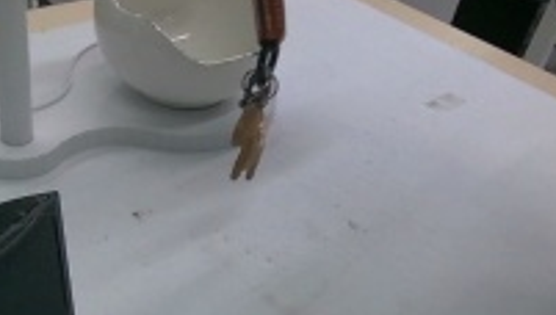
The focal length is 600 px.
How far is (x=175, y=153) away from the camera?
1.464 feet

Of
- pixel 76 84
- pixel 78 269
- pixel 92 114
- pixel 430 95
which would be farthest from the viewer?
pixel 430 95

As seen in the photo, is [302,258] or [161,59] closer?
[302,258]

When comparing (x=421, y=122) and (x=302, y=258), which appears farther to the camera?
(x=421, y=122)

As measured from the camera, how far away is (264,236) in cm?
39.0

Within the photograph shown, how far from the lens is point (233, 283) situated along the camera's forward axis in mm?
352

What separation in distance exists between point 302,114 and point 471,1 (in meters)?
2.035

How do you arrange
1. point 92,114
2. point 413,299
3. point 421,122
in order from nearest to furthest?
point 413,299
point 92,114
point 421,122

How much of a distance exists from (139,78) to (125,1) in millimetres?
66

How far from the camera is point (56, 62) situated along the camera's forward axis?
1.672ft

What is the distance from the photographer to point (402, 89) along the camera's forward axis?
0.613m

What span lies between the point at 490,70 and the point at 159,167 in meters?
0.449

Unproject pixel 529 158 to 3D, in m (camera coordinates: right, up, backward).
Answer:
(0.233, -0.001, -0.548)

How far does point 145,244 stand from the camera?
14.32 inches

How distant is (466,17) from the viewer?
2376 millimetres

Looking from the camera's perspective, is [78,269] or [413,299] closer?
[78,269]

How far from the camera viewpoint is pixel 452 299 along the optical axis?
14.79 inches

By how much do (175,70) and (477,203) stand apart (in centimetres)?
25.3

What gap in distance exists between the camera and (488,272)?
0.405 metres

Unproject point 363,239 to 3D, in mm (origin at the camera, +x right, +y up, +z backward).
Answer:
(59, -56, -407)

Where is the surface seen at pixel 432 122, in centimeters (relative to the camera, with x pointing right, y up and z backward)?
(14.7, 3.2, -56.6)

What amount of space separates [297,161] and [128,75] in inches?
5.53

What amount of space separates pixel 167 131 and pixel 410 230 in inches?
7.49
